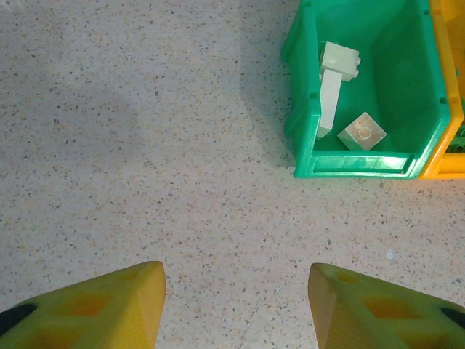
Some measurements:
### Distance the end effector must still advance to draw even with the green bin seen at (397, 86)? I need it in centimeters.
22.1 cm

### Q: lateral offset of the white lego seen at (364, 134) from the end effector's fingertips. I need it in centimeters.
12.7 cm right

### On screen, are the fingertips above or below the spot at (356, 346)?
Above

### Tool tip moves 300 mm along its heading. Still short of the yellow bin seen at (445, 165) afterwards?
No

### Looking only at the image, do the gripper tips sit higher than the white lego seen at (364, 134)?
No

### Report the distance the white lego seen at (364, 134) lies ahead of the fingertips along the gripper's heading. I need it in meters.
0.204 m

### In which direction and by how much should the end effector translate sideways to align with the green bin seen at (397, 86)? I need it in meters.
0.158 m right

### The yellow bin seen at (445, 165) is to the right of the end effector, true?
Yes

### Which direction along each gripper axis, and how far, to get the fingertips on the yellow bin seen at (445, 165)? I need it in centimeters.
19.4 cm right, then 3.9 cm down, then 17.3 cm forward

